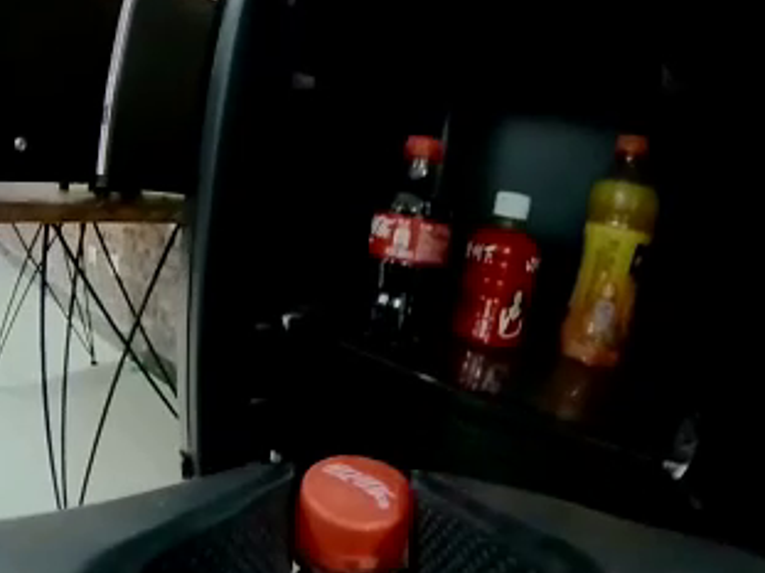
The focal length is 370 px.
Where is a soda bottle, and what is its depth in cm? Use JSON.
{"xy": [409, 242], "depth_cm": 26.4}
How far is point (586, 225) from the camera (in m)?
0.318
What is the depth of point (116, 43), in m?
0.550
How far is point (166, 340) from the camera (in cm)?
135.1
